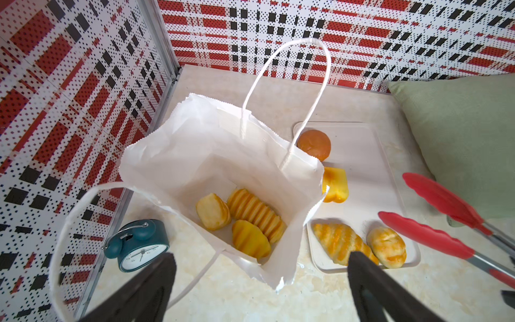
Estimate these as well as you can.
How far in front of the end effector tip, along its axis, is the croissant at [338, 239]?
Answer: 212 millimetres
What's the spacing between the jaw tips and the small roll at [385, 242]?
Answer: 423 millimetres
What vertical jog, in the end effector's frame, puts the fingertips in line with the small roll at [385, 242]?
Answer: down 242 millimetres
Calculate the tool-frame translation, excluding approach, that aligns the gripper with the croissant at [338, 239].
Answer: right 170 millimetres, down 234 millimetres
